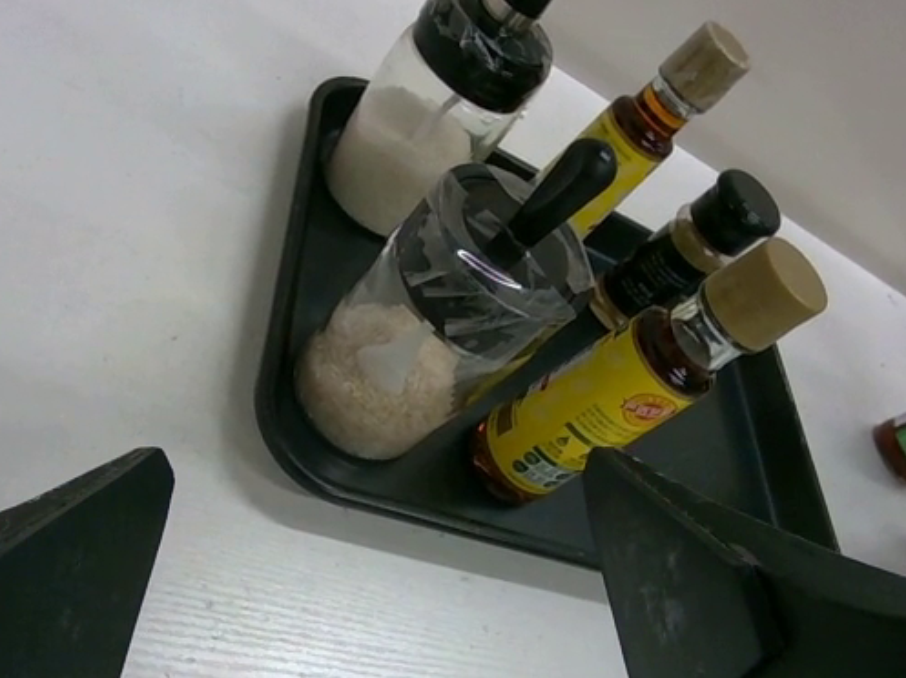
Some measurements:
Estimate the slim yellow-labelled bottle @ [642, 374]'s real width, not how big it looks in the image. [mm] 35
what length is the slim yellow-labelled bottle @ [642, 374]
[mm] 150
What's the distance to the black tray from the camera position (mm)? 435
